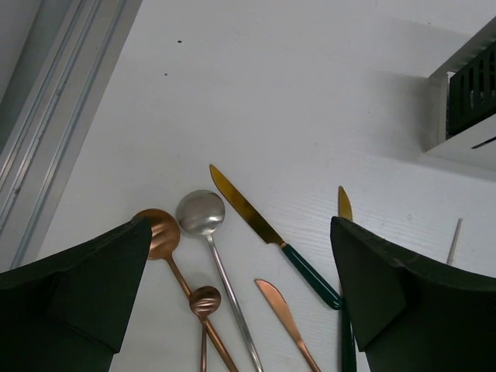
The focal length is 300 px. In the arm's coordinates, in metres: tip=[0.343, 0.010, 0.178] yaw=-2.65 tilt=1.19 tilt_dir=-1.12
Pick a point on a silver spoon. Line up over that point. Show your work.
Silver spoon: pixel (200, 213)
Spot straight below the gripper: (229, 255)
Error right in the picture: about -0.030 m
Error up in the picture: about 0.039 m
Picture right, in the arm's axes = (cos(yaw), sin(yaw)) = (cos(-2.65), sin(-2.65)) = (-0.882, -0.472)
Picture up, in the arm's axes = (-sin(yaw), cos(yaw)) = (0.472, -0.882)
Move = error right * picture right + error up * picture up = -0.030 * (-0.882, -0.472) + 0.039 * (0.472, -0.882) = (0.045, -0.020) m
Target = tip + move = (0.343, 0.010) + (0.045, -0.020) = (0.388, -0.010) m
Length of the move = sqrt(0.045^2 + (-0.020)^2) = 0.049 m
Lined up already (within 0.02 m)? 0.049 >= 0.02, so no
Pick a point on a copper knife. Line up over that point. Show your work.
Copper knife: pixel (280, 306)
Spot straight below the gripper: (229, 255)
Error right in the picture: about 0.050 m
Error up in the picture: about -0.051 m
Picture right, in the arm's axes = (cos(yaw), sin(yaw)) = (cos(-2.65), sin(-2.65)) = (-0.882, -0.472)
Picture up, in the arm's axes = (-sin(yaw), cos(yaw)) = (0.472, -0.882)
Move = error right * picture right + error up * picture up = 0.050 * (-0.882, -0.472) + (-0.051) * (0.472, -0.882) = (-0.068, 0.021) m
Target = tip + move = (0.343, 0.010) + (-0.068, 0.021) = (0.275, 0.031) m
Length of the move = sqrt((-0.068)^2 + 0.021^2) = 0.071 m
Lined up already (within 0.02 m)? 0.071 >= 0.02, so no
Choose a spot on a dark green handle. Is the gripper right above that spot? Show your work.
Dark green handle: pixel (311, 276)
Spot straight below the gripper: (229, 255)
Error right in the picture: about 0.081 m
Error up in the picture: about -0.022 m
Picture right, in the arm's axes = (cos(yaw), sin(yaw)) = (cos(-2.65), sin(-2.65)) = (-0.882, -0.472)
Picture up, in the arm's axes = (-sin(yaw), cos(yaw)) = (0.472, -0.882)
Move = error right * picture right + error up * picture up = 0.081 * (-0.882, -0.472) + (-0.022) * (0.472, -0.882) = (-0.082, -0.019) m
Target = tip + move = (0.343, 0.010) + (-0.082, -0.019) = (0.261, -0.009) m
Length of the move = sqrt((-0.082)^2 + (-0.019)^2) = 0.084 m
Lined up (within 0.02 m)? 0.084 >= 0.02, so no
